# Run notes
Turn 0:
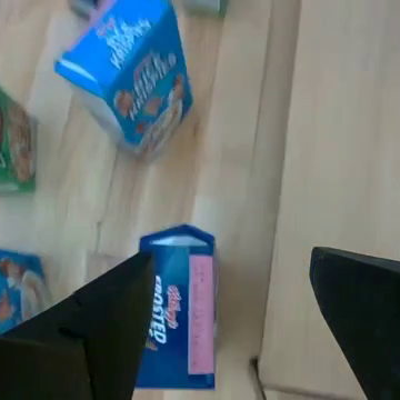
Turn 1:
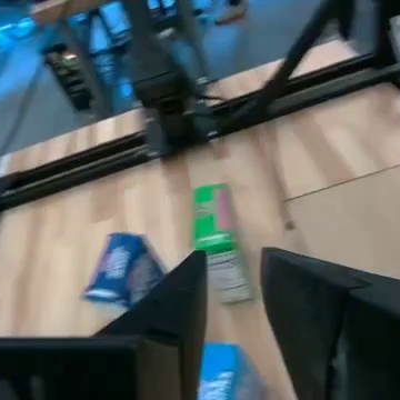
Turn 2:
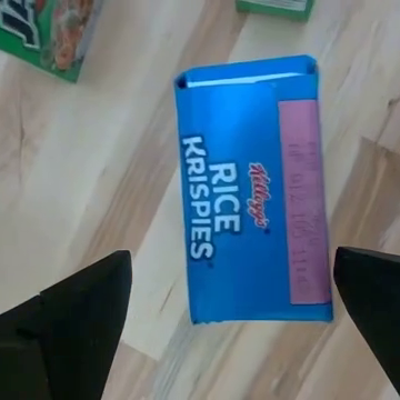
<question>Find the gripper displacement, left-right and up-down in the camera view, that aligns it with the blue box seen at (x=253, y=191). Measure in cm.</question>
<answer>0.4 right; 2.6 up</answer>
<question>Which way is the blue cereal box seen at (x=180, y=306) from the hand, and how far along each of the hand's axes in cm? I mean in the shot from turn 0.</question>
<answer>1.9 left; 4.9 down; 4.7 forward</answer>
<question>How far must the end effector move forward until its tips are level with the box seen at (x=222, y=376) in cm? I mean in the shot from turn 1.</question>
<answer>9.8</answer>
